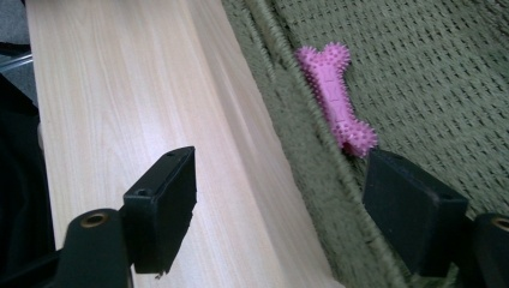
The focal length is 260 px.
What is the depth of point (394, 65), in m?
0.273
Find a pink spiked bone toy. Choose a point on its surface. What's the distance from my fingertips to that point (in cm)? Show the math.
Where the fingertips would meet: at (274, 159), depth ~ 11.2 cm
Pink spiked bone toy: at (324, 64), depth ~ 24.7 cm
Forward = object depth - fingertip depth = 24.7 - 11.2 = 13.5 cm
Right of the fingertips ~ 5.8 cm
Down from the fingertips ~ -8.2 cm
Total distance = sqrt(forward**2 + right**2 + down**2) = sqrt(13.5**2 + 5.8**2 + (-8.2)**2) = 16.8 cm
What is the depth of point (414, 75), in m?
0.268
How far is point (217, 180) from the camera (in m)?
0.253
